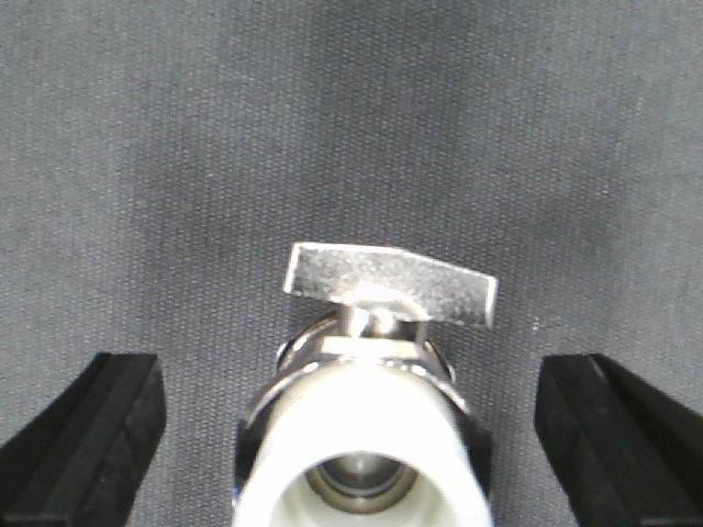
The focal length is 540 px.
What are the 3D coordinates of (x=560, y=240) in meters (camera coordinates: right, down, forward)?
(0.066, -0.001, 0.172)

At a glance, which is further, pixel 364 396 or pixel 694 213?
pixel 694 213

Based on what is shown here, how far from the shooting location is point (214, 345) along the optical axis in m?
0.17

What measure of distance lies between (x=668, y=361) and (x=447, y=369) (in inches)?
3.29

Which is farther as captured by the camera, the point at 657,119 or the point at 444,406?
the point at 657,119

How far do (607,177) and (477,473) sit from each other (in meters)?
0.11

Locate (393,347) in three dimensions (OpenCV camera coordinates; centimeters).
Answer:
(0.9, 2.1, 11.2)

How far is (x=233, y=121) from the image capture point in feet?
0.58

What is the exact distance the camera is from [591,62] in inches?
6.58

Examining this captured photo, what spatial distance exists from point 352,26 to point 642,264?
0.383 feet

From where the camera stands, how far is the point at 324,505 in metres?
0.12

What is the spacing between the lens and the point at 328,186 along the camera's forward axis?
0.575 ft

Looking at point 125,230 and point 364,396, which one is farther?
point 125,230

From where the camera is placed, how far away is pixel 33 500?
0.238 feet

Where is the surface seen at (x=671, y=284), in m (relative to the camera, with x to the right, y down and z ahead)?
(0.100, 0.012, 0.171)

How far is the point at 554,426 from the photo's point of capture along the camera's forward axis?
0.10 metres

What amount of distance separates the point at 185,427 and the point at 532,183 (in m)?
0.14

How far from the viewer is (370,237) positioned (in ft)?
0.57

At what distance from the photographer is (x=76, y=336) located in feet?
0.60

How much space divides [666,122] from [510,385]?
0.10 metres

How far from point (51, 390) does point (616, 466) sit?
170 mm
